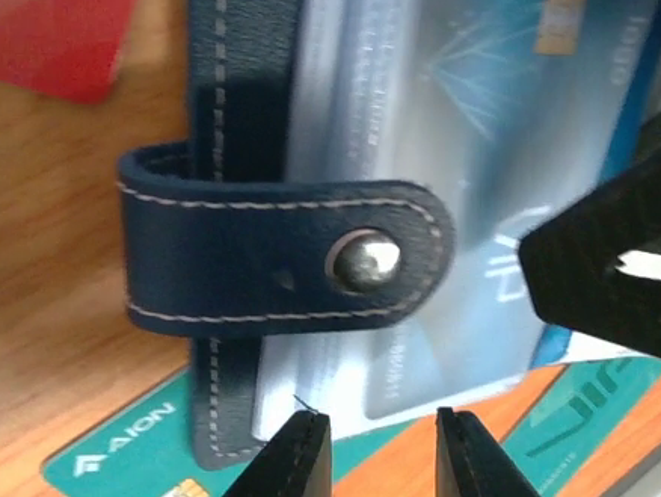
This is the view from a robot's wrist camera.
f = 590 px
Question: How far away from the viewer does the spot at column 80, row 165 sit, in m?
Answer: Its depth is about 0.081 metres.

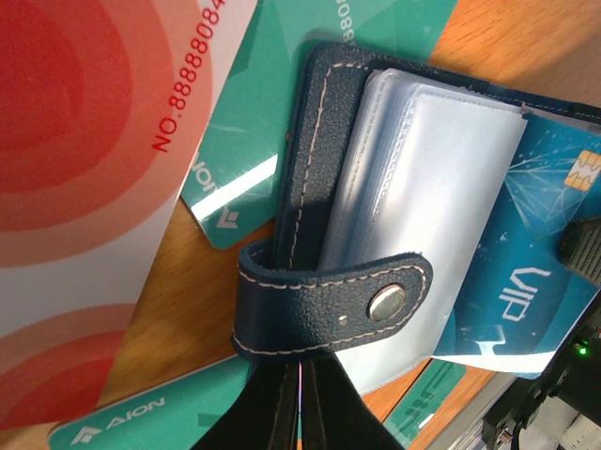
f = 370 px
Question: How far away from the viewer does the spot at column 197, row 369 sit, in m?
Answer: Its depth is about 0.087 metres.

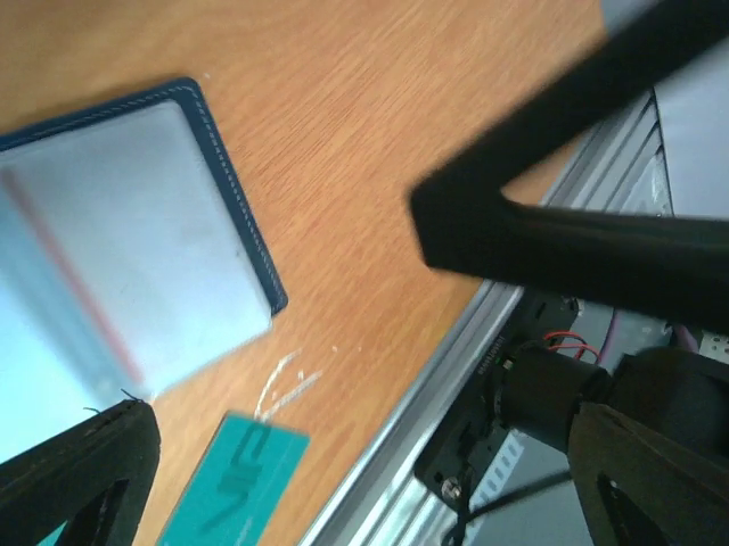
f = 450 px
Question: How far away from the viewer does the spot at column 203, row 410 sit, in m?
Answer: Its depth is about 0.196 metres.

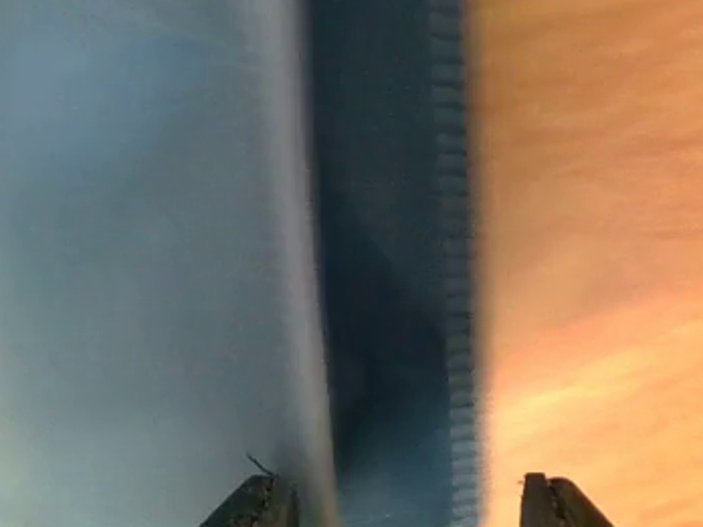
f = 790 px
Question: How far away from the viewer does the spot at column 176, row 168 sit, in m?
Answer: Its depth is about 0.111 metres.

